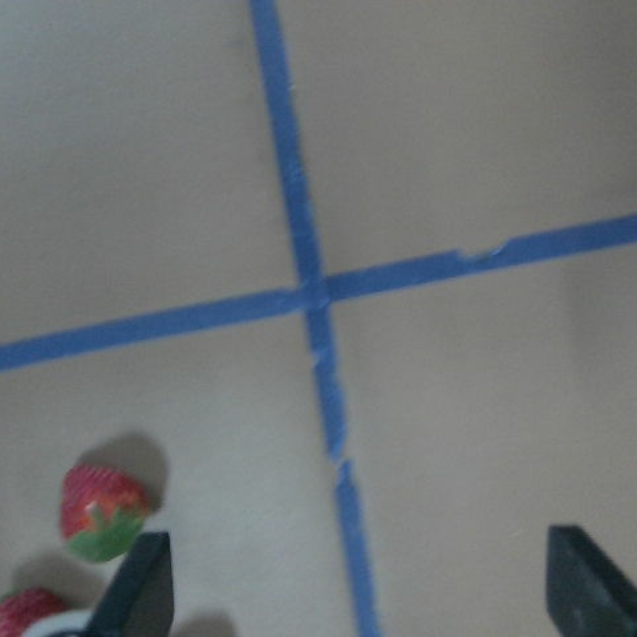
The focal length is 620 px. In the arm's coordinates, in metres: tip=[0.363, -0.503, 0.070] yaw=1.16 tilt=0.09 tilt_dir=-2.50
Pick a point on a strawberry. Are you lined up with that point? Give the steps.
Strawberry: pixel (104, 503)
Spot straight below the gripper: (358, 460)
Error right in the picture ≈ -0.092 m
Error up in the picture ≈ -0.011 m
Picture right, in the arm's axes = (cos(yaw), sin(yaw)) = (cos(1.16), sin(1.16)) = (0.399, 0.917)
Picture up, in the arm's axes = (-sin(yaw), cos(yaw)) = (-0.917, 0.399)
Move = error right × picture right + error up × picture up = -0.092 × (0.399, 0.917) + (-0.011) × (-0.917, 0.399) = (-0.027, -0.089) m
Target = tip + move = (0.363, -0.503) + (-0.027, -0.089) = (0.336, -0.592) m
Length of the move = √((-0.027)² + (-0.089)²) = 0.093 m
Lined up (within 0.02 m)? 0.093 ≥ 0.02, so no
